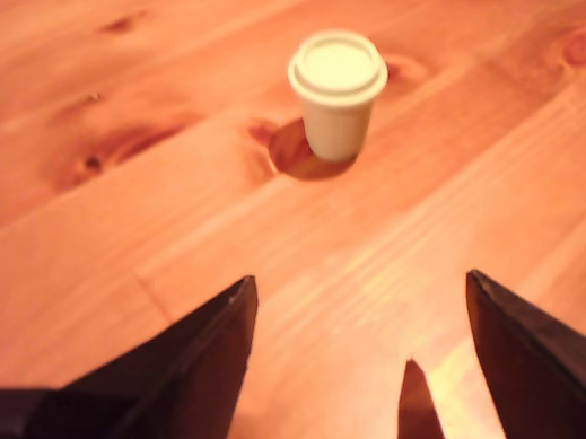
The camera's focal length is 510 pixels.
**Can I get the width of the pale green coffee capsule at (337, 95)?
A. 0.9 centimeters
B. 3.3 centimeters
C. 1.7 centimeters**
B

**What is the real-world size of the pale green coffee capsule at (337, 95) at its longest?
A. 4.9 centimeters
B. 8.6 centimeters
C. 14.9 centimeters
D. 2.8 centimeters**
A

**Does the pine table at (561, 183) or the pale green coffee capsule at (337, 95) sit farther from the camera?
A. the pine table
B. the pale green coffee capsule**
A

